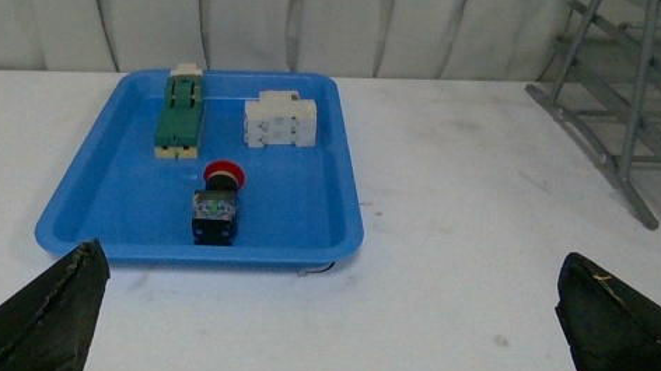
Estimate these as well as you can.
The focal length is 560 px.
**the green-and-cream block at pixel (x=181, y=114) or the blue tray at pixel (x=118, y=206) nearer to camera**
The blue tray

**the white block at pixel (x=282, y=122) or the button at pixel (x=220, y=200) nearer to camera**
The button

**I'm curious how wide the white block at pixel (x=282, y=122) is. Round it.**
8 cm

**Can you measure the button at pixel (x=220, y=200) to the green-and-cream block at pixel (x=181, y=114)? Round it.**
17 cm

